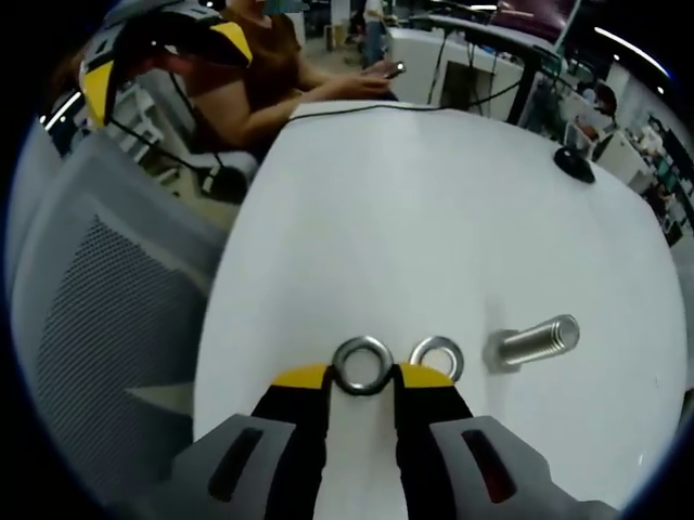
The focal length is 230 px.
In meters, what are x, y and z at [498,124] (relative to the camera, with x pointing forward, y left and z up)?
(0.278, -0.241, 0.238)

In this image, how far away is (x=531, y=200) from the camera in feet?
0.63

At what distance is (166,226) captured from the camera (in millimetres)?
147

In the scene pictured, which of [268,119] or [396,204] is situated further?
[268,119]

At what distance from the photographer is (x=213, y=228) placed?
7.54 inches

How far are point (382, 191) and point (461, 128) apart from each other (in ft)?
0.62

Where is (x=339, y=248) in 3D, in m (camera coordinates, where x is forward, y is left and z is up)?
(0.169, 0.011, 0.012)

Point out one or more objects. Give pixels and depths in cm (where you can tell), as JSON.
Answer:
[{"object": "table", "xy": [434, 195], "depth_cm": 19.3}, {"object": "washer", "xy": [337, 365]}, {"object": "bolt", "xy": [531, 339], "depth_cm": 9.0}]

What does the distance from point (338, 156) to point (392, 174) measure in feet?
0.20

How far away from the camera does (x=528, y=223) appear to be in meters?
0.18

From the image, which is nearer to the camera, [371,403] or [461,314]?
[371,403]

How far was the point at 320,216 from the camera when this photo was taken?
0.18 metres

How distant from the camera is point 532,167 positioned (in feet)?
0.74

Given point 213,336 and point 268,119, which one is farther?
point 268,119

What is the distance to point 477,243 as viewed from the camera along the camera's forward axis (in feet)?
0.55

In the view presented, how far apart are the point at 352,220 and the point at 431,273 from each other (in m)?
0.07

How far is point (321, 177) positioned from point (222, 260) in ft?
0.39

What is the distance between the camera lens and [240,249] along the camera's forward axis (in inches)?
6.81
